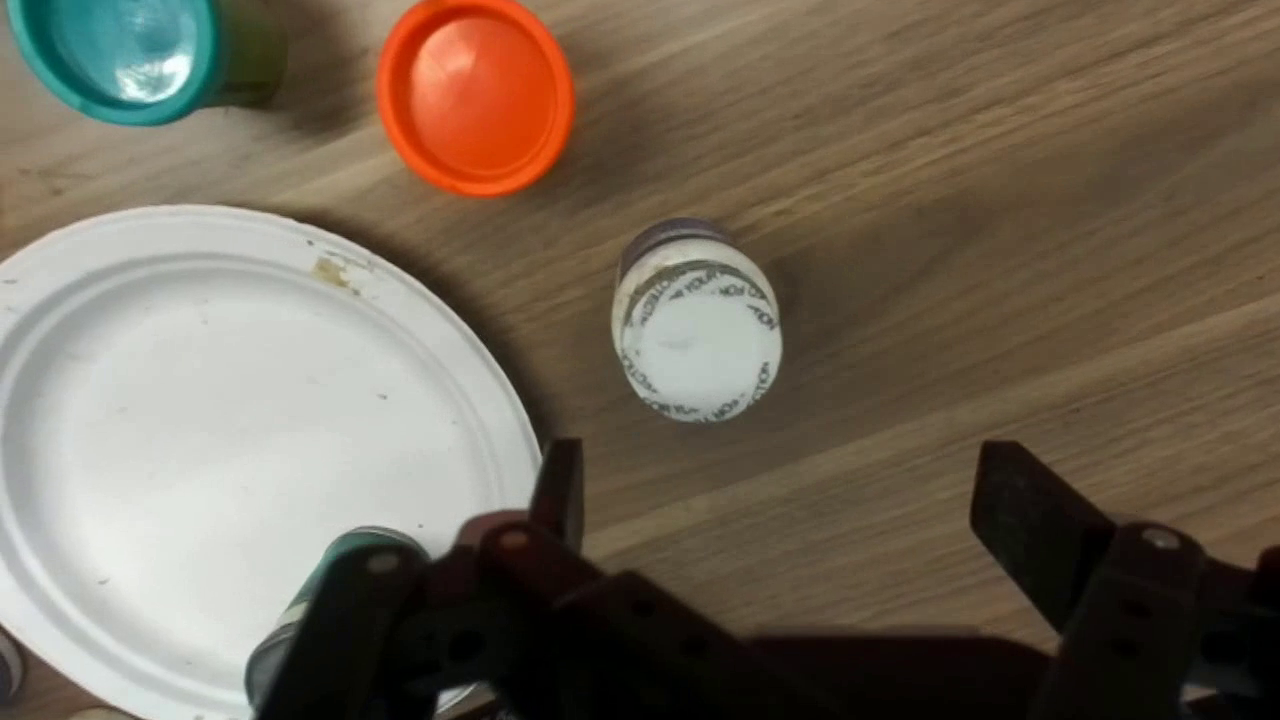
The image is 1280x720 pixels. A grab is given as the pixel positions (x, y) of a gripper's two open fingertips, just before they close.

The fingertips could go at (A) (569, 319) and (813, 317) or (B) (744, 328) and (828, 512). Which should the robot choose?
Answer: A

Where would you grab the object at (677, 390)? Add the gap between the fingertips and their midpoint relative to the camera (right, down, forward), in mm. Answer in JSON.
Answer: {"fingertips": [[587, 345], [796, 281]], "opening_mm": 61, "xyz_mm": [13, -14, 207]}

